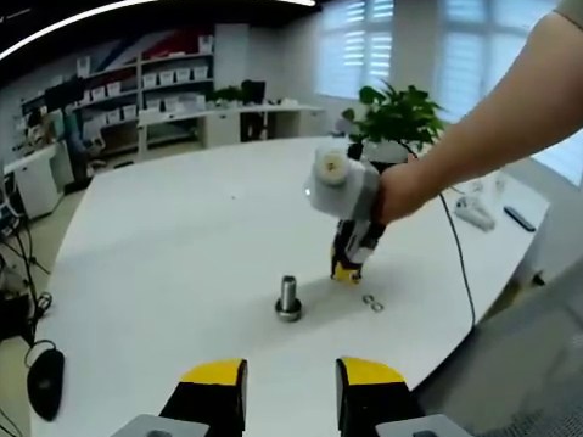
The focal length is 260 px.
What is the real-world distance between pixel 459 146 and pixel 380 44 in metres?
3.320

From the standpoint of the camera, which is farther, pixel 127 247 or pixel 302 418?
pixel 127 247

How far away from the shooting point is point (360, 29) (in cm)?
274.8

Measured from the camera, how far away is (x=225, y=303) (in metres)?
0.354

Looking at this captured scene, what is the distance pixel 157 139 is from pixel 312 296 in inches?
186.25

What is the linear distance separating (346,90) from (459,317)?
3.591 m

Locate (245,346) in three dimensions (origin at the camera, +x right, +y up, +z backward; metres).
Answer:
(-0.059, -0.160, -0.293)

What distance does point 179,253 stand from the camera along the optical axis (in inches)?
17.78

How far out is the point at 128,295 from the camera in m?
0.348

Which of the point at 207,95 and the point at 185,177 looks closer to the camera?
the point at 185,177

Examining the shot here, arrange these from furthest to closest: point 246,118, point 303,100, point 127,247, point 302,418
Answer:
point 303,100 > point 246,118 > point 127,247 > point 302,418

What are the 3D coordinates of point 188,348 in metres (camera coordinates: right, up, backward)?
(-0.133, -0.163, -0.280)

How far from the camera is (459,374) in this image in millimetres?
245

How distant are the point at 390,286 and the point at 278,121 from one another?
141.37 inches

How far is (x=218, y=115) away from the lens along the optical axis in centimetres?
267.3

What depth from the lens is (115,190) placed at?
2.399ft

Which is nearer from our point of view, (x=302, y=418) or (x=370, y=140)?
(x=302, y=418)

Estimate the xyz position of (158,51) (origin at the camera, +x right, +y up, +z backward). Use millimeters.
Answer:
(-2405, 3184, -3595)

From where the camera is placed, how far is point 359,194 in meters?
0.270

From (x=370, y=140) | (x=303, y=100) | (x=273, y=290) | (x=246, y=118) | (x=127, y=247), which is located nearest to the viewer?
(x=273, y=290)

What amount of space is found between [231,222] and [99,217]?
0.401m

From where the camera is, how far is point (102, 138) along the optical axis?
11.558 feet

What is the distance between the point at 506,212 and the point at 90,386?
1231 mm
